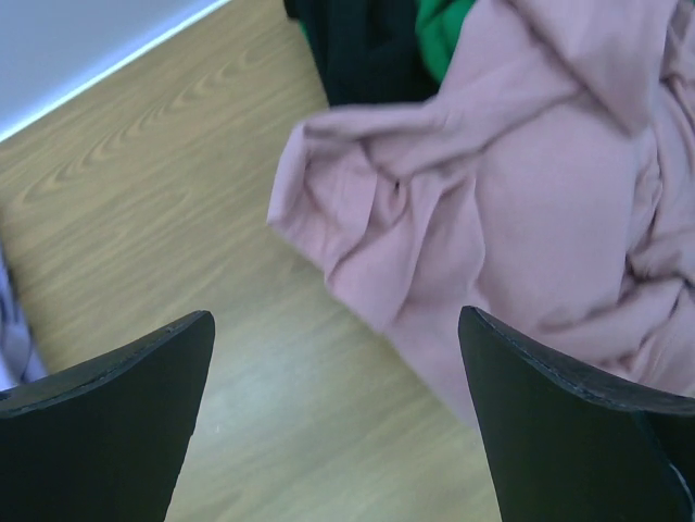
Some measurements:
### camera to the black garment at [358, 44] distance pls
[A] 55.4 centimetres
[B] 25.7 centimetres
B

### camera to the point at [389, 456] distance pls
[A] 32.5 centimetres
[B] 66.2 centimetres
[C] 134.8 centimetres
A

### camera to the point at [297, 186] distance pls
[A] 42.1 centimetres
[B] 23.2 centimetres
B

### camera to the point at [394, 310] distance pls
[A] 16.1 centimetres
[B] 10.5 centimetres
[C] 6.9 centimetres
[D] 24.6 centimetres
D

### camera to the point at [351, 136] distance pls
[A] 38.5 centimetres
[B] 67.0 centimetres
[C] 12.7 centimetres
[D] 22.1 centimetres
D

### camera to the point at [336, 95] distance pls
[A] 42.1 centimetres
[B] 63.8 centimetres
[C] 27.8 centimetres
C

